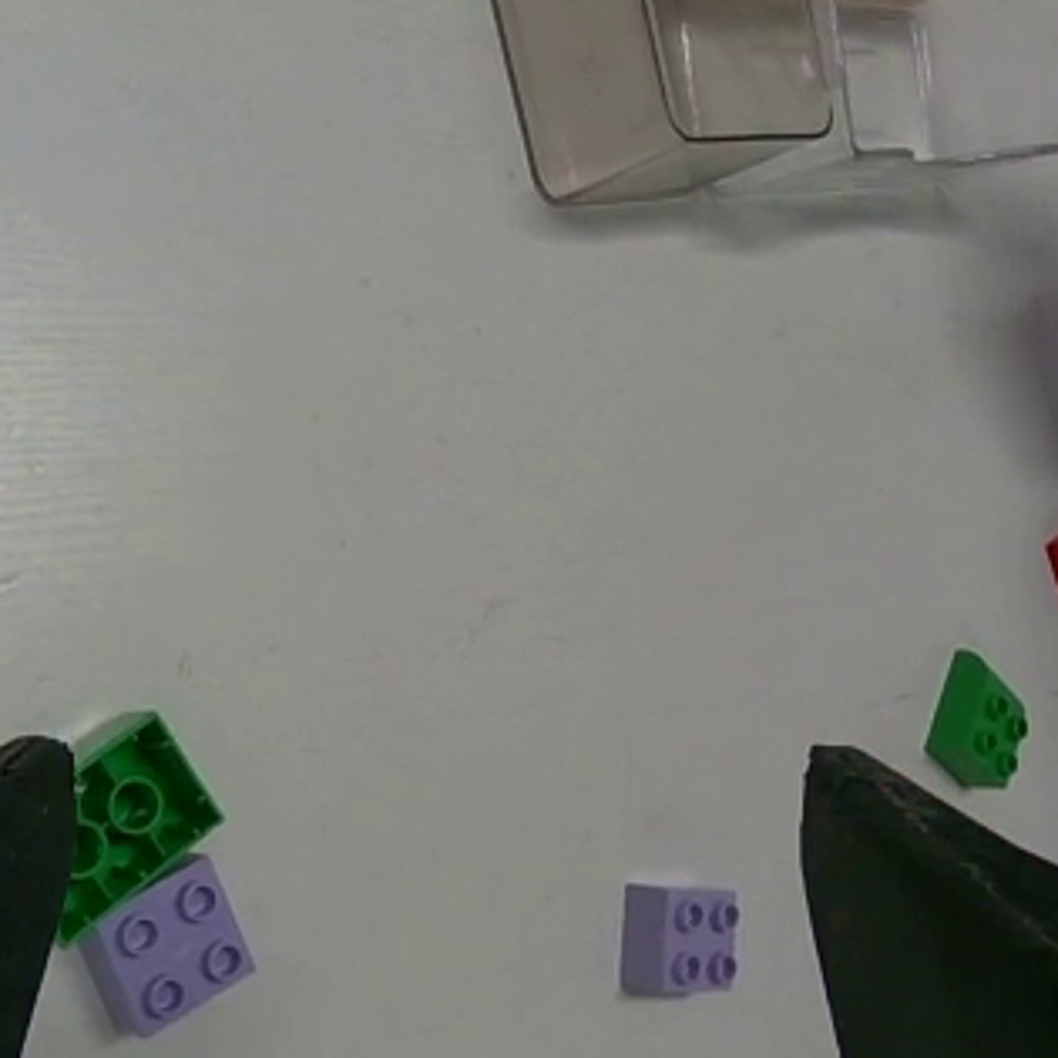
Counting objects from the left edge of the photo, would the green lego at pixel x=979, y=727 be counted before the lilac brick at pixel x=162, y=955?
No.
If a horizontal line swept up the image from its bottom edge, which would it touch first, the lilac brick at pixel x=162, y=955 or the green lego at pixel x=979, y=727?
The lilac brick.
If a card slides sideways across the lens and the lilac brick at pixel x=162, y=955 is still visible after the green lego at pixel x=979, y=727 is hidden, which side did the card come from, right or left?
Right.
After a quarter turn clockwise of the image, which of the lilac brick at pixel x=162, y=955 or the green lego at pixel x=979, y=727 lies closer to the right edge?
The green lego.
